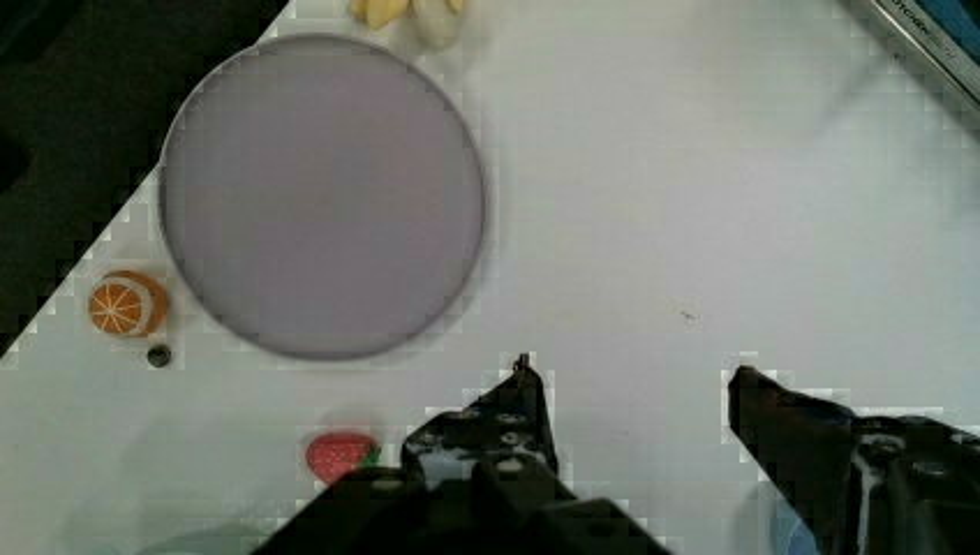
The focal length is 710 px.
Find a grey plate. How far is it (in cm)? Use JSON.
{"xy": [322, 197], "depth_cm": 48.1}
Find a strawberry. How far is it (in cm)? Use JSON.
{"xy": [340, 454], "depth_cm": 49.3}
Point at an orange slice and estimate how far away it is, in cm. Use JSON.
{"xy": [128, 304], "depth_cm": 48.4}
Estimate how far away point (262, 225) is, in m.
0.48
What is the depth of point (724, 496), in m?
0.51
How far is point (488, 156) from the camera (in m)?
0.51
